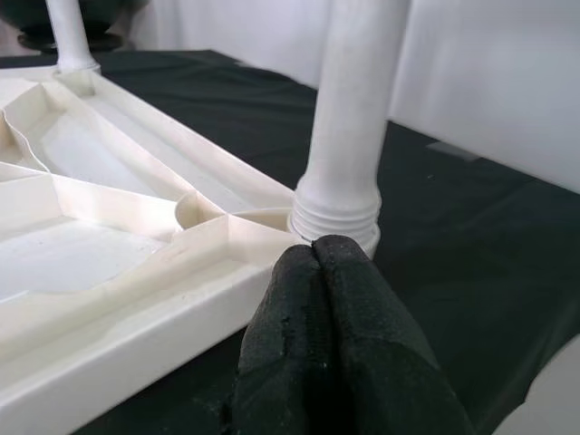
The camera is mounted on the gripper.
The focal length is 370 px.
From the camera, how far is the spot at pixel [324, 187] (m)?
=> 0.173
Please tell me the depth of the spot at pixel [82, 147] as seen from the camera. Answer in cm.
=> 31.4
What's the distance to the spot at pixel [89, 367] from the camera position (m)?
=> 0.128
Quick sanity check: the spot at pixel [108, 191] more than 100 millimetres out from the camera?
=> Yes.
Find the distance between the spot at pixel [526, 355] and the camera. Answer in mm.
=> 202
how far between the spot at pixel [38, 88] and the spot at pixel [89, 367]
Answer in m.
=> 0.373
